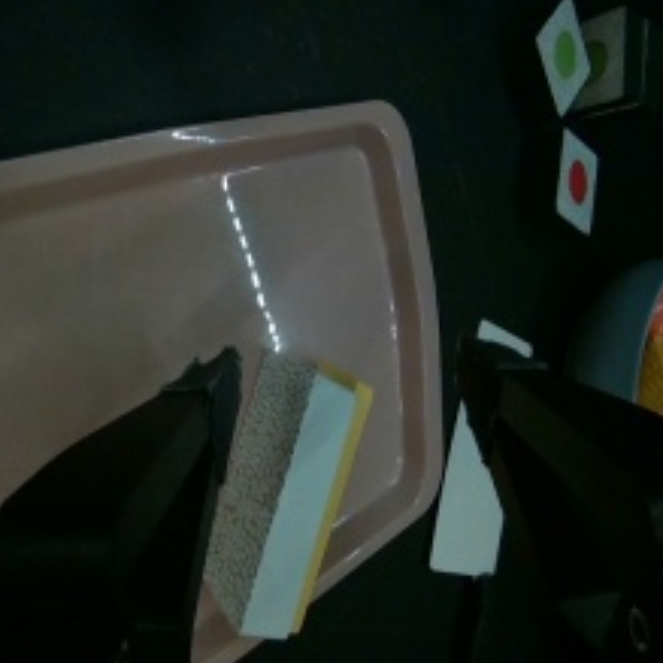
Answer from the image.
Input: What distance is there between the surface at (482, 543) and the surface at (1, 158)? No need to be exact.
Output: 11 inches
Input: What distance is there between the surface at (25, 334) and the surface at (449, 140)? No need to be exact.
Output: 8 inches
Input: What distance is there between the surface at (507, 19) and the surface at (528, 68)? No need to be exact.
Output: 1 inch
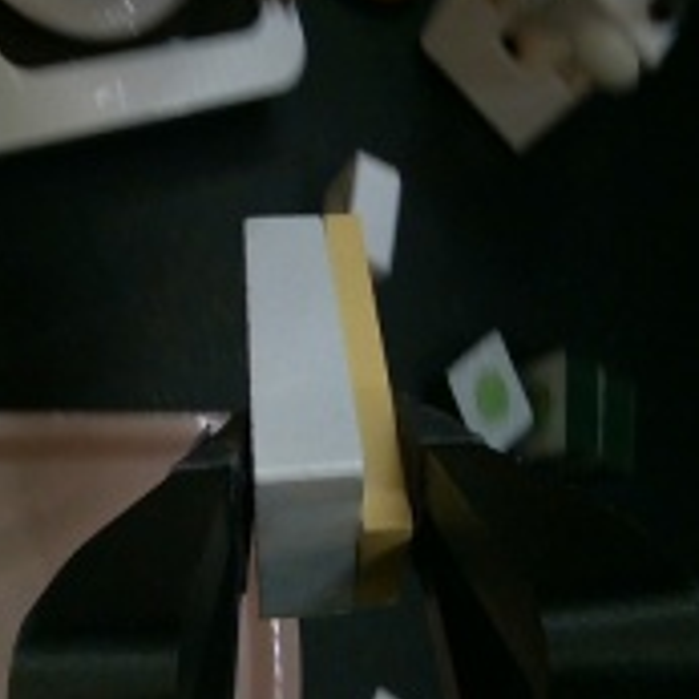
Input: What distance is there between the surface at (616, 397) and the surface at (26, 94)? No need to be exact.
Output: 11 inches
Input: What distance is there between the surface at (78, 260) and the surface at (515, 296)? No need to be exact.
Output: 9 inches
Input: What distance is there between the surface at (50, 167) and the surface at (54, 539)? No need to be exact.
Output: 5 inches
